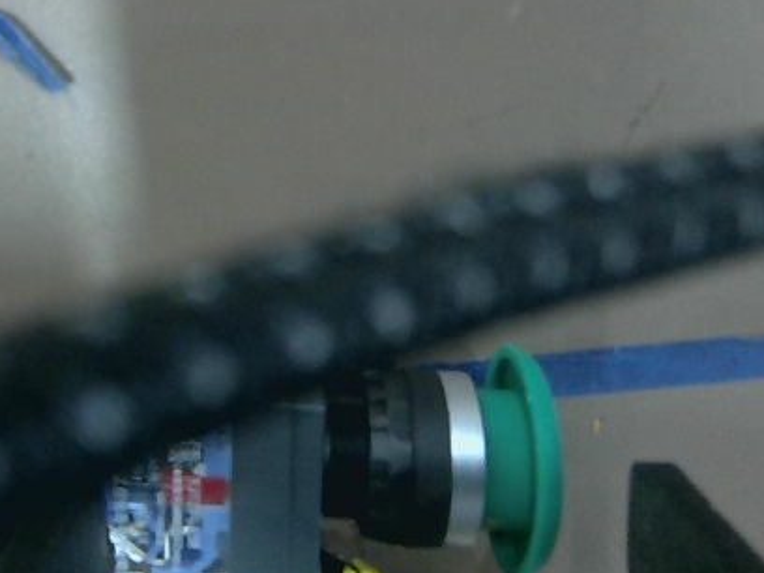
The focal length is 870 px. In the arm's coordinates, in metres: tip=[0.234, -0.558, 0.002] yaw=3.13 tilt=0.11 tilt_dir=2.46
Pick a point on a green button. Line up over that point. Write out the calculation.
Green button: at (510, 463)
Where the gripper would land: (357, 487)
Offset right in the image ≈ 0.022 m
Offset up in the image ≈ 0.014 m
Image right, in the arm's axes = (cos(yaw), sin(yaw)) = (cos(3.13), sin(3.13)) = (-1.000, 0.012)
Image up, in the arm's axes = (-sin(yaw), cos(yaw)) = (-0.012, -1.000)
Move = offset right · image right + offset up · image up = 0.022 · (-1.000, 0.012) + 0.014 · (-0.012, -1.000) = (-0.022, -0.014) m
New position = tip + move = (0.234, -0.558) + (-0.022, -0.014) = (0.212, -0.572) m
Distance to move = √((-0.022)² + (-0.014)²) = 0.026 m
Lined up before the move (within 0.02 m)? 0.026 ≥ 0.02, so no
